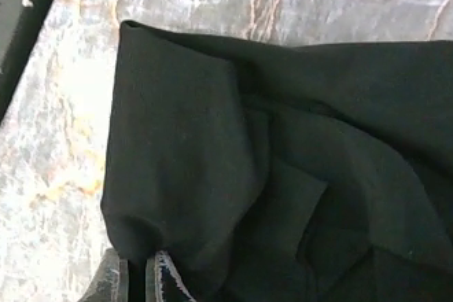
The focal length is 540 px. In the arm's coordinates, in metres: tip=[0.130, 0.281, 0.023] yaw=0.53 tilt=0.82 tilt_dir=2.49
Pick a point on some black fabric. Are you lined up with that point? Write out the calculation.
Black fabric: at (379, 199)
Spot straight below the gripper: (140, 269)
Gap right in the image ≈ 0.061 m
Gap up in the image ≈ 0.021 m
Image right, in the arm's axes = (cos(yaw), sin(yaw)) = (cos(0.53), sin(0.53)) = (0.863, 0.506)
Image up, in the arm's axes = (-sin(yaw), cos(yaw)) = (-0.506, 0.863)
Move = gap right * image right + gap up * image up = 0.061 * (0.863, 0.506) + 0.021 * (-0.506, 0.863) = (0.042, 0.049) m
New position = tip + move = (0.130, 0.281) + (0.042, 0.049) = (0.172, 0.330) m
Distance to move = sqrt(0.042^2 + 0.049^2) = 0.065 m
Lined up (within 0.02 m)? 0.065 >= 0.02, so no
